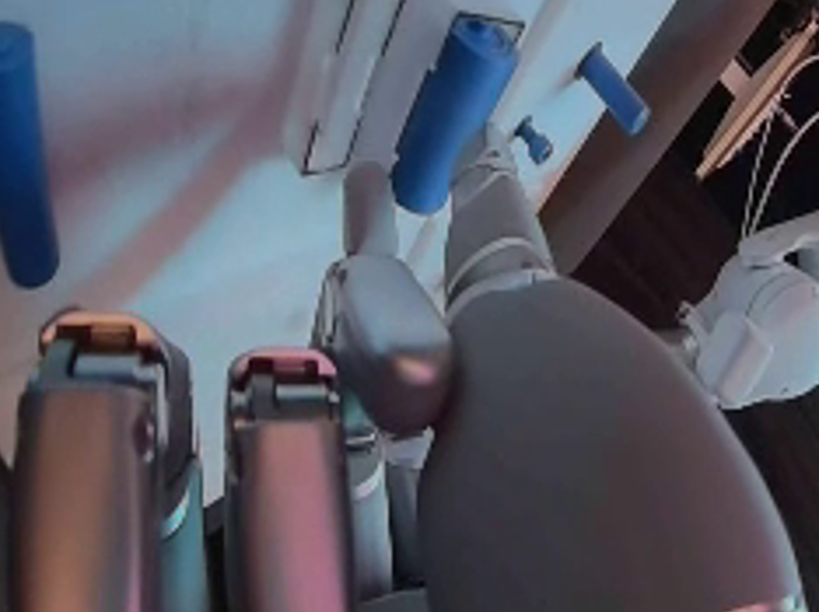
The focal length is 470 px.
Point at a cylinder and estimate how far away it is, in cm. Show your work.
Pixel: (449, 110)
Edges: (418, 97), (480, 128)
Apparent span = √((480 − 418)² + (128 − 97)²) = 69 px
True span ≈ 2.3 cm
Depth = focal length × true span ÷ apparent span = 470 × 2.3 ÷ 69 = 15.7 cm
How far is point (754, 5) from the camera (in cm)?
46.4
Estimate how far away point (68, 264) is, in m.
0.11
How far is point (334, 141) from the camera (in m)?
0.15
